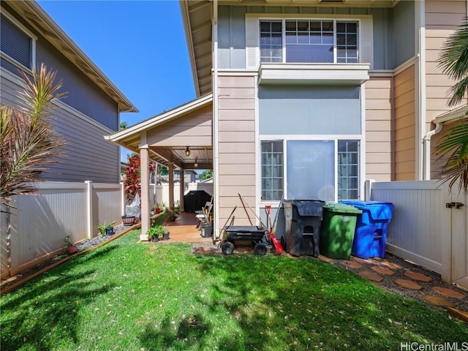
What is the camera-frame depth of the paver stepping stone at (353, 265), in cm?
408.6
